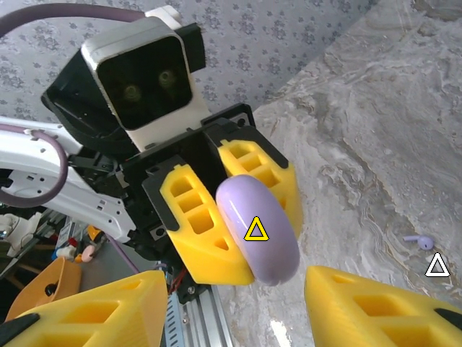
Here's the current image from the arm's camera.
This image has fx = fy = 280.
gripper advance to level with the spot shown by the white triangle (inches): 7.0
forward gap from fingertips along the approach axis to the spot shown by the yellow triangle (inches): 0.7
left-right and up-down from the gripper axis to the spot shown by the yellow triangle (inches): right by 0.3, up by 0.4
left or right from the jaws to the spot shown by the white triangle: right
